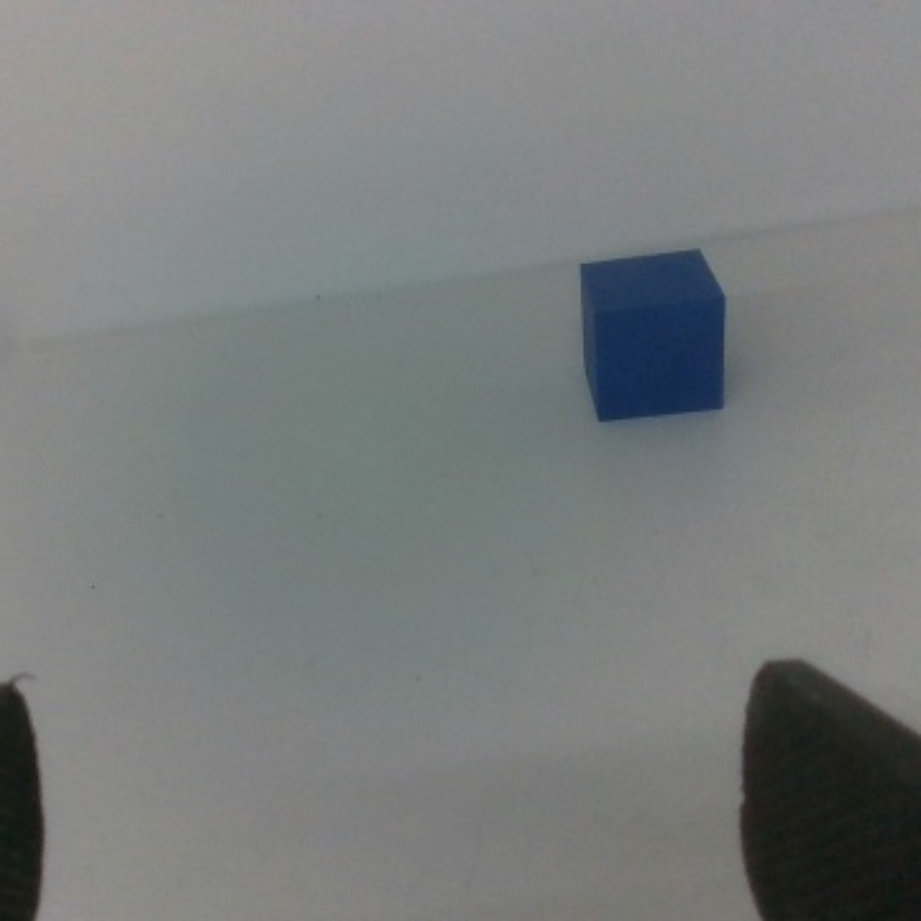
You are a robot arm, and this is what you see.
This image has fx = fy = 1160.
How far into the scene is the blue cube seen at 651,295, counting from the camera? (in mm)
approx. 446 mm
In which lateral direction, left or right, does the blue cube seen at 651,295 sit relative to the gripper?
right
